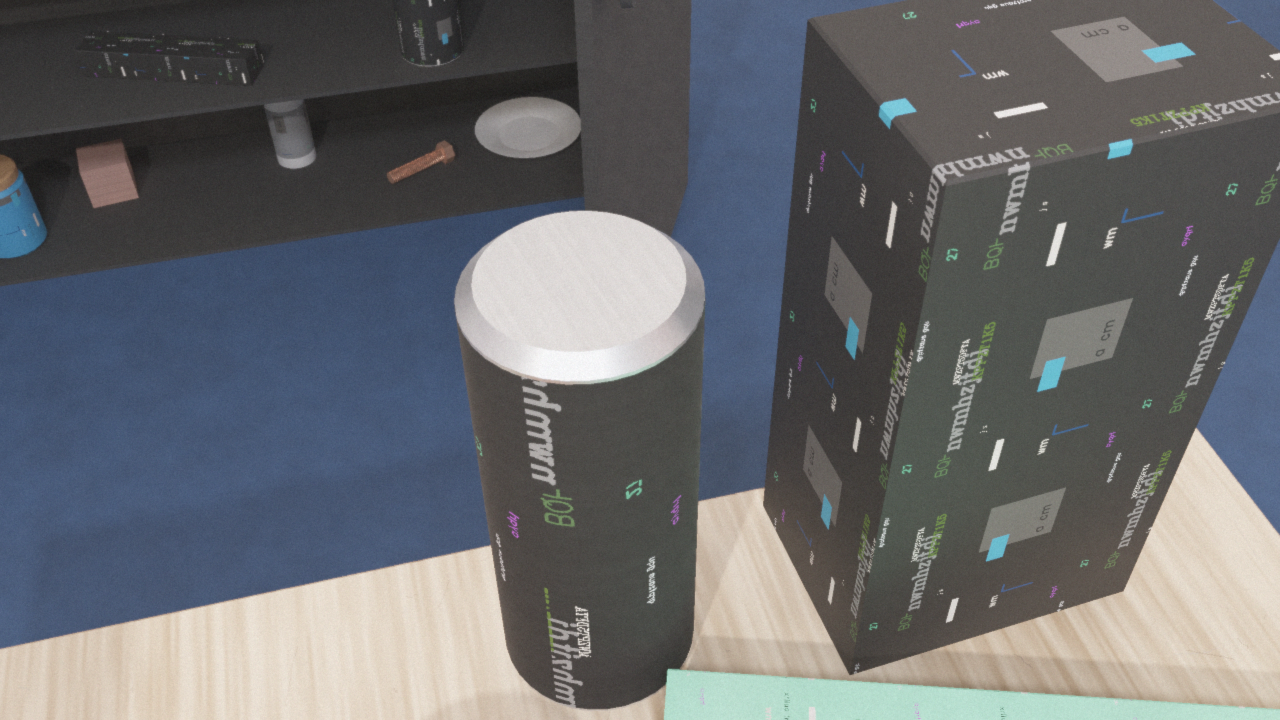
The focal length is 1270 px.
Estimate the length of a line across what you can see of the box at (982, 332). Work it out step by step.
Actual span ≈ 10.7 cm
Opposite edges: (780, 314), (1227, 355)
Span in pixels = √((1227 - 780)² + (355 - 314)²) = 449 px
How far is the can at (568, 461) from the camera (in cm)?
28.7
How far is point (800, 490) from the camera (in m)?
0.35
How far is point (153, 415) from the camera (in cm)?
135.8
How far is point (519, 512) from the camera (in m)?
0.29
